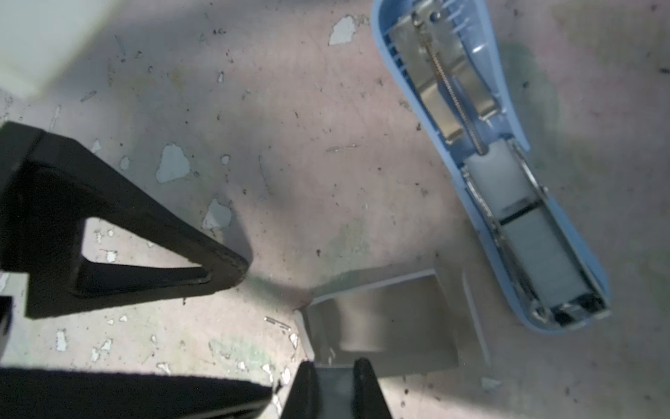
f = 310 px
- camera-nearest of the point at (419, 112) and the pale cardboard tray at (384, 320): the point at (419, 112)
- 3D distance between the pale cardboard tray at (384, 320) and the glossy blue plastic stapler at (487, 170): 65 mm
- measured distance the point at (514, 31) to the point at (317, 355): 138 mm
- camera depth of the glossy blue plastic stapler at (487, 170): 97 mm
